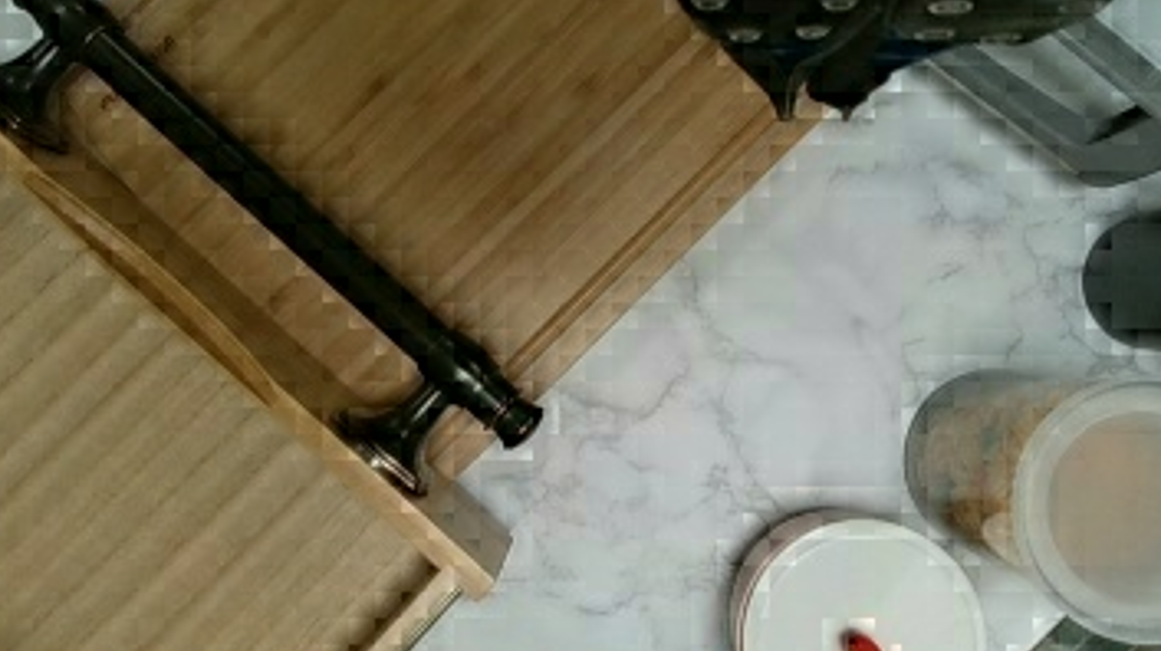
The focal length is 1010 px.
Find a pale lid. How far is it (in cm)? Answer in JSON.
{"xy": [1129, 501], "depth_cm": 39.0}
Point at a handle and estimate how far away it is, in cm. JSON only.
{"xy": [254, 205], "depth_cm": 45.2}
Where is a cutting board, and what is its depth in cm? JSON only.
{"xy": [462, 120], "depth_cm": 52.1}
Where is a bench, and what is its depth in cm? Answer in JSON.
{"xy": [758, 353], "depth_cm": 53.9}
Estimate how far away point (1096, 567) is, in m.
0.385
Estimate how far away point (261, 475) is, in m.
0.515
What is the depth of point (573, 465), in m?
0.535
